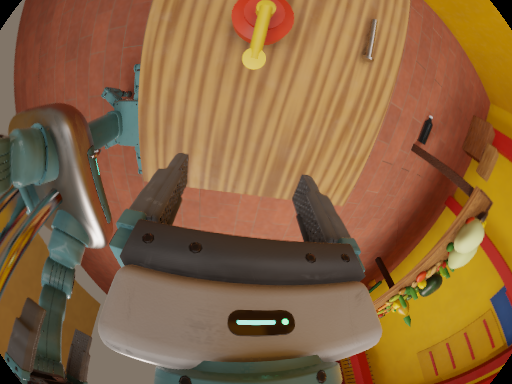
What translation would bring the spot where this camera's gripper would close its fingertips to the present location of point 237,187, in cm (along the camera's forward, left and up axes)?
(31.2, 3.7, 0.0)

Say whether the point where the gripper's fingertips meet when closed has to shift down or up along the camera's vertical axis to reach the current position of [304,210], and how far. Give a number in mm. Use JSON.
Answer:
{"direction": "down", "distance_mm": 26}

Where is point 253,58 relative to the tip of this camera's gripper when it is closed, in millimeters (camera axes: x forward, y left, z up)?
(67, -6, 186)

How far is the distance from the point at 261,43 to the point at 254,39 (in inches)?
0.48

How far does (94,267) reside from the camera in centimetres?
219.0

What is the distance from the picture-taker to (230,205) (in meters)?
1.543

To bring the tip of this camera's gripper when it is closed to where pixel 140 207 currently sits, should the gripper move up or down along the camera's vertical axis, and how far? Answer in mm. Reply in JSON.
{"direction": "down", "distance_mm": 20}

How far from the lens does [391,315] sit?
2.542 meters

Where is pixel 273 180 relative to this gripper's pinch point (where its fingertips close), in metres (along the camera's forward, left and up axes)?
(0.307, -0.055, 0.017)

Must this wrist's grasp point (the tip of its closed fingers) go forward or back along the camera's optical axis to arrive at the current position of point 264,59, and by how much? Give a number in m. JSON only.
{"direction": "forward", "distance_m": 0.070}

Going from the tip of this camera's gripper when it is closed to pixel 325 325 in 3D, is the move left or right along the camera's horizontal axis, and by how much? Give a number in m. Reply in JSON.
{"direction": "right", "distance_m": 0.031}

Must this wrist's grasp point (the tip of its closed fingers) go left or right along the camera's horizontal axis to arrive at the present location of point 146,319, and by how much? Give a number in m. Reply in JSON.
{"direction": "left", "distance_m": 0.018}

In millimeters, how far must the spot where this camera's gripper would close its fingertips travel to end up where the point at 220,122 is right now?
262

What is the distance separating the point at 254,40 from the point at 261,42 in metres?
0.011

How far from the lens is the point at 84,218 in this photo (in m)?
0.353

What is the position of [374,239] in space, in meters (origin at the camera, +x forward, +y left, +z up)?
(2.078, -1.623, -0.651)

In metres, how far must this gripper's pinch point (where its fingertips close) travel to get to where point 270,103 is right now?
0.265

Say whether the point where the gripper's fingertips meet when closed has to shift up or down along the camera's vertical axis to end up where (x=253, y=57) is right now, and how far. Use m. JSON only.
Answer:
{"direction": "up", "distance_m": 0.186}

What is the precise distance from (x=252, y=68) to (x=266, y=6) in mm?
109

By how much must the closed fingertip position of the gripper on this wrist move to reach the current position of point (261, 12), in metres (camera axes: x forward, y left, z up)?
(0.022, -0.018, 0.251)
